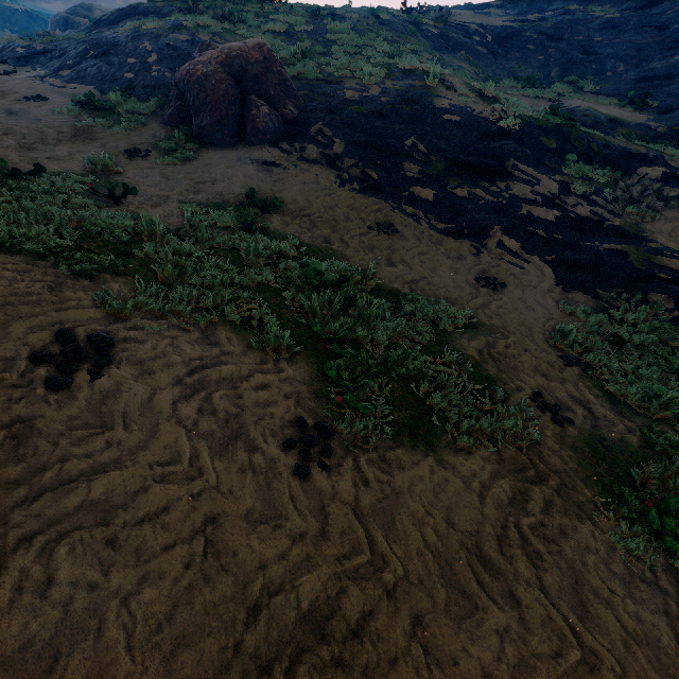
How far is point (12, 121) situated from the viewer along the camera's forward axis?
9266 mm

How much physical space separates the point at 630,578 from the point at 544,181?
980 centimetres

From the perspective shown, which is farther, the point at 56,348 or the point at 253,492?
the point at 56,348

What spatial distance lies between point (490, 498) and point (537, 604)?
29.6 inches

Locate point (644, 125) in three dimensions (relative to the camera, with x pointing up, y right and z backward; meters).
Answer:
(7.57, 10.80, -12.02)

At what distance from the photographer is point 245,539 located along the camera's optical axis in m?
2.14

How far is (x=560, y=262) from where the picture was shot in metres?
7.76

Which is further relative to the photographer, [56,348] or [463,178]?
[463,178]

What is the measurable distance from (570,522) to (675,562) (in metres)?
0.84

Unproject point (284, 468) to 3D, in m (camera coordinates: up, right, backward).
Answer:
(-1.00, -0.42, -2.62)

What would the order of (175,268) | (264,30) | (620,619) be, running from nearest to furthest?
(620,619), (175,268), (264,30)

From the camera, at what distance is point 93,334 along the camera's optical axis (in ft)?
9.97

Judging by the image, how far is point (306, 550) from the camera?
2217 mm

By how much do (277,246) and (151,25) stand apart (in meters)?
17.0

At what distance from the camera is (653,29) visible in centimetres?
1711

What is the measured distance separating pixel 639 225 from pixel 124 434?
1133 centimetres

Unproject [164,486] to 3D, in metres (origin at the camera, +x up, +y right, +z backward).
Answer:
(-0.96, -1.15, -2.23)

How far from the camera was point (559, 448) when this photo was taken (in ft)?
12.0

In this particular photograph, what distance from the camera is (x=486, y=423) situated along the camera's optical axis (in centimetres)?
361

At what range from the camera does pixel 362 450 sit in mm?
3018

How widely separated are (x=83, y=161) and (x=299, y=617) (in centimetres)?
1010

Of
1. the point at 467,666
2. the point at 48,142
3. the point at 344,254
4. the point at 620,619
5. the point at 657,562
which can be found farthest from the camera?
the point at 48,142

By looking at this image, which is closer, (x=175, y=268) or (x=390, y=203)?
(x=175, y=268)
